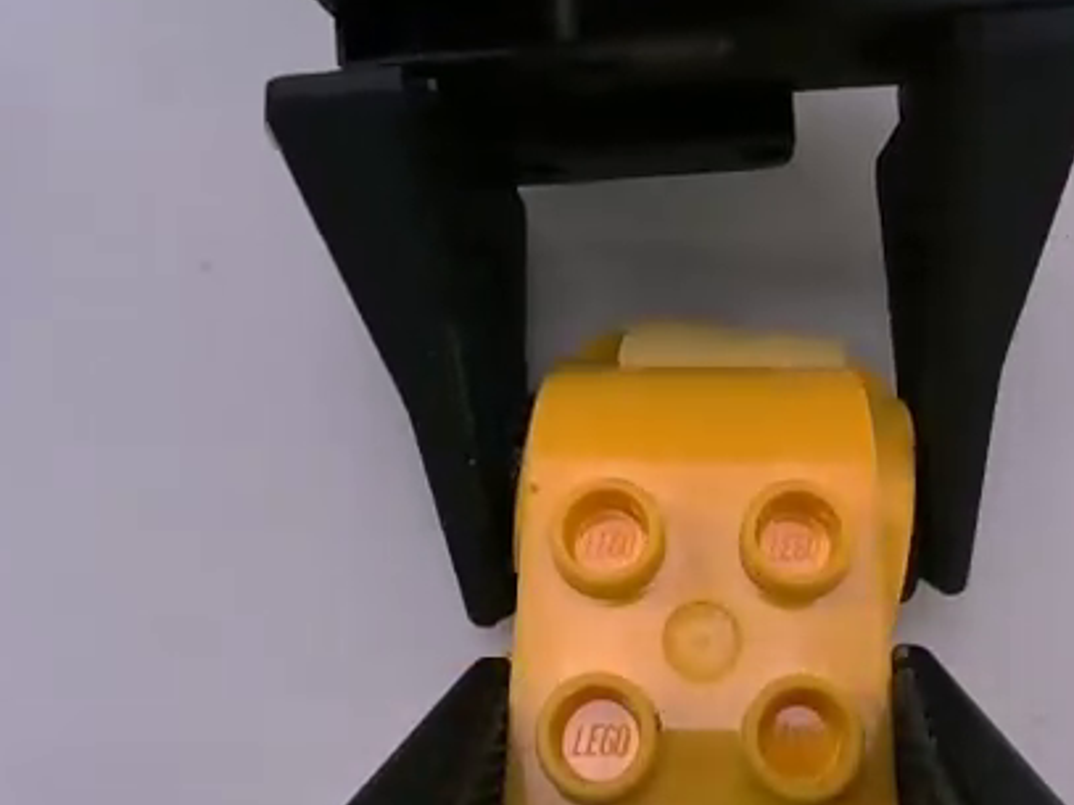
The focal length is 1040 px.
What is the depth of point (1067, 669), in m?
0.163
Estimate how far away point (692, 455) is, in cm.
9.4
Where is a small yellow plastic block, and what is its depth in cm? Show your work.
Location: (719, 484)
Edge pixels: (514, 638), (889, 645)
Span in pixels = sqrt((889 - 514)^2 + (645 - 638)^2) = 375 px
Actual span ≈ 3.1 cm
Depth = focal length * actual span / span in pixels = 1040 * 3.1 / 375 = 8.6 cm
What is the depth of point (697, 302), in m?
0.197
